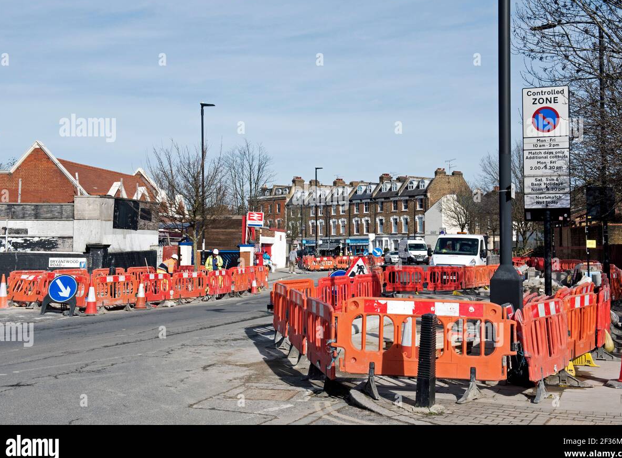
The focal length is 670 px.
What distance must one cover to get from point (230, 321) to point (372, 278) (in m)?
4.83

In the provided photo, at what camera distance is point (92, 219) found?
88.1ft

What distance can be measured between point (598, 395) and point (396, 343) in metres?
2.50

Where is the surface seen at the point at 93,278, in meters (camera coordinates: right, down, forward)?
(-6.34, 1.45, 19.61)

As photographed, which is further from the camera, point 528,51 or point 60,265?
point 60,265

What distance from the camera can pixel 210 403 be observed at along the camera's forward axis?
8.00 metres

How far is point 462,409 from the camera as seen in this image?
24.3 ft

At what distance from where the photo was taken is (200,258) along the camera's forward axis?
40.2 m

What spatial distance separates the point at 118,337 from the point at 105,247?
13.3 meters

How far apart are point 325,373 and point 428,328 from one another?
1.76 m

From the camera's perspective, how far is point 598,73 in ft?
43.9

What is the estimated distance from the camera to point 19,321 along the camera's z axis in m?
17.4

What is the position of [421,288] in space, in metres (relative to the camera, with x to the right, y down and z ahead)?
(3.94, 2.13, 23.85)

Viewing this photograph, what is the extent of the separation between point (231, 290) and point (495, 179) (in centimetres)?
3957

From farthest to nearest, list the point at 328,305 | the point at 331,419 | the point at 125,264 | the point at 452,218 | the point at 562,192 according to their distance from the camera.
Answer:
the point at 452,218 > the point at 125,264 > the point at 562,192 > the point at 328,305 > the point at 331,419

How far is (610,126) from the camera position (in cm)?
1326

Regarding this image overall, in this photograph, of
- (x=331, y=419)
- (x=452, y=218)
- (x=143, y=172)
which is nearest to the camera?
(x=331, y=419)

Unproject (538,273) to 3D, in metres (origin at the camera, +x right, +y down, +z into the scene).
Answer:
(10.24, 2.00, 29.98)

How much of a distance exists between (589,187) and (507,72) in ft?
25.8

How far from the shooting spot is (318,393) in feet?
28.0
